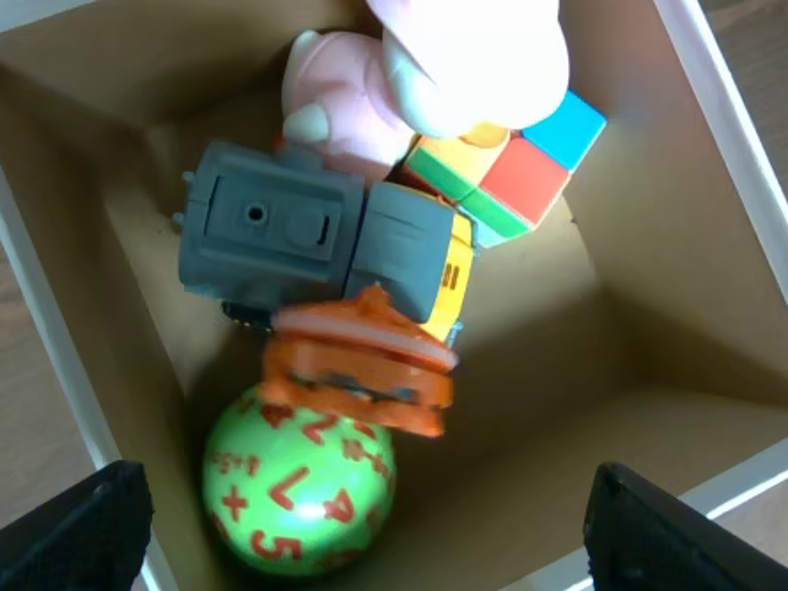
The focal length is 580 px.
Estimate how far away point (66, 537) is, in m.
0.071
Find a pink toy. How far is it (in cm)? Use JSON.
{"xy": [463, 68], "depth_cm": 15.3}
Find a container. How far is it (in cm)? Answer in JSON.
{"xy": [656, 345], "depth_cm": 23.0}
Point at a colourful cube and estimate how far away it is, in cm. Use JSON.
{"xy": [563, 133], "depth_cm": 19.6}
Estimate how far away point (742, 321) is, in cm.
17.7
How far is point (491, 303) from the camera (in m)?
0.244
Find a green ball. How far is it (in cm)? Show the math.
Position in the image: (301, 473)
Opposite edges: (205, 463), (385, 518)
Size in pixels = sqrt((385 - 205)^2 + (518 - 463)^2) = 188 px
Physical size: about 5.9 cm
Distance = focal length * physical size / size in pixels = 580 * 5.9 / 188 = 18.2 cm
